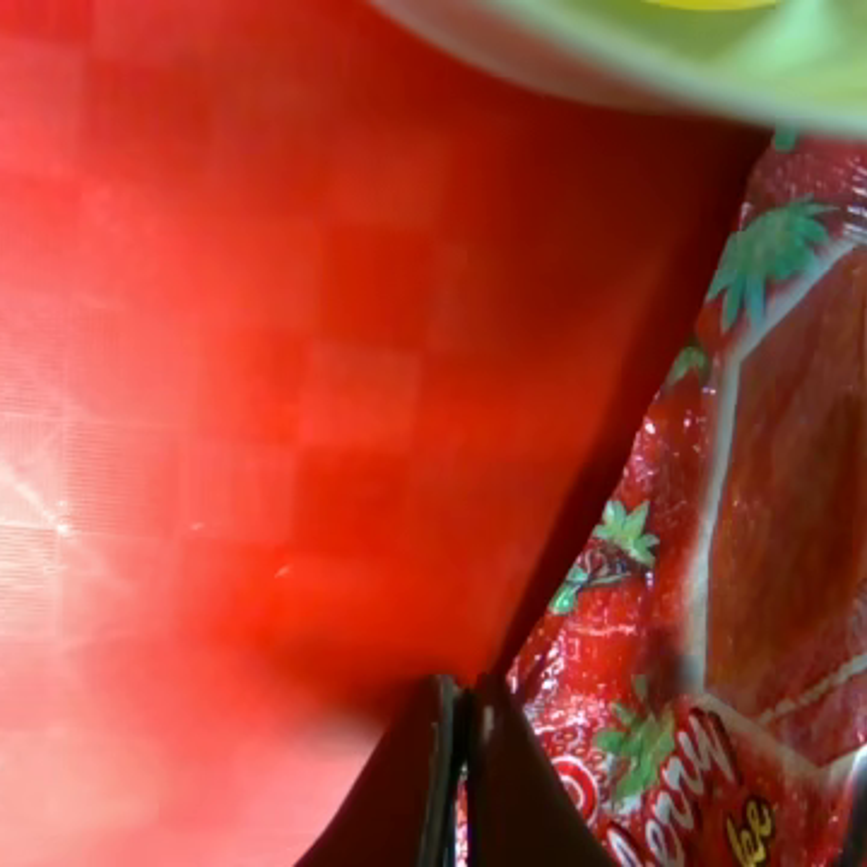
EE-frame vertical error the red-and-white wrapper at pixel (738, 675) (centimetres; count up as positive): +0.4
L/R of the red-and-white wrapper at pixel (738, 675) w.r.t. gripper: right
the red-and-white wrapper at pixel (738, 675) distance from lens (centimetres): 9.6
